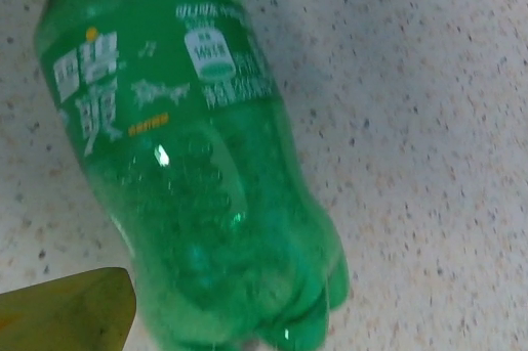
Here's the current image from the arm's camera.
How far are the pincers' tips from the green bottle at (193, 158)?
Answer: 4.6 cm
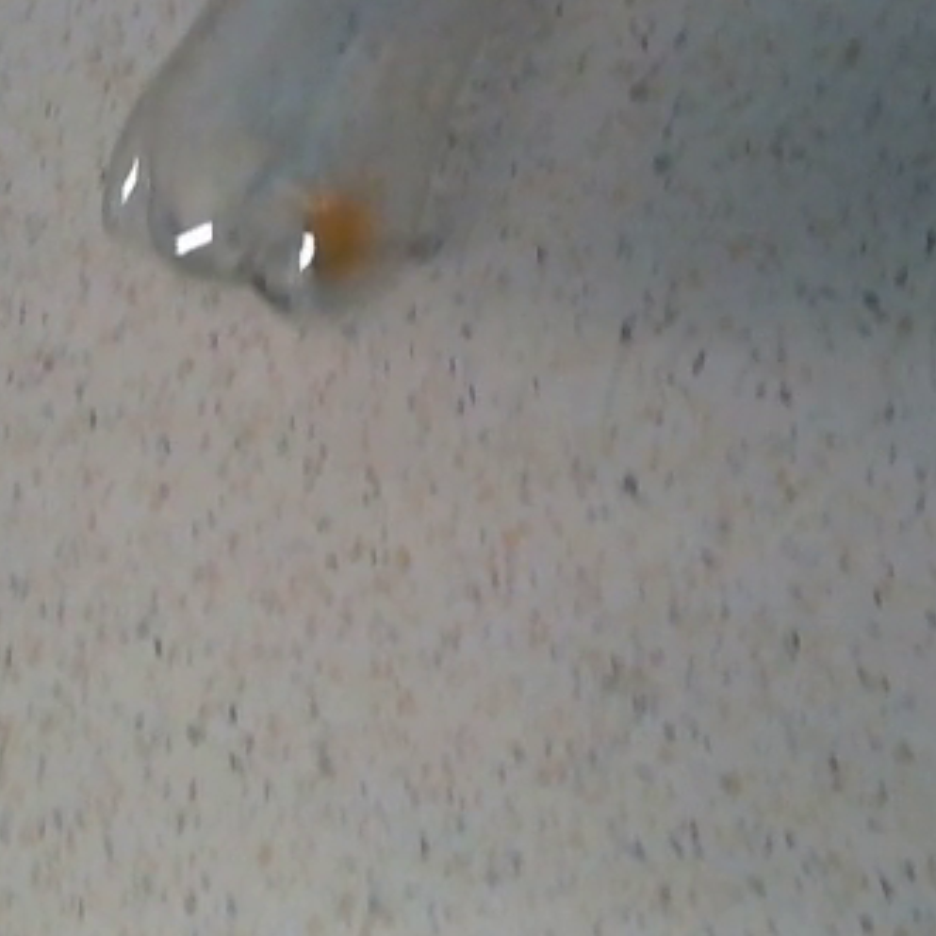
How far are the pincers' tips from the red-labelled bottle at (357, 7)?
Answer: 16.4 cm
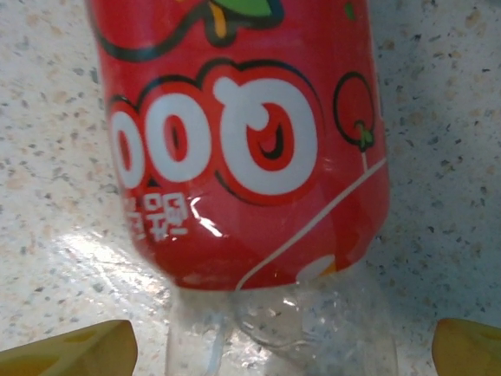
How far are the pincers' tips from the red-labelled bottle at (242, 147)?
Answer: 6.1 cm
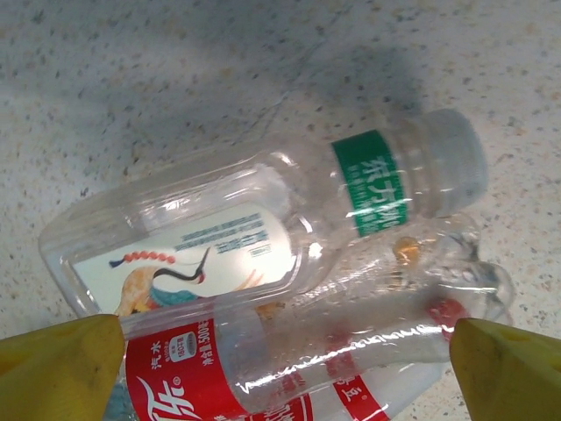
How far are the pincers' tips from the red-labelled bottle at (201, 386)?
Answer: 6.9 cm
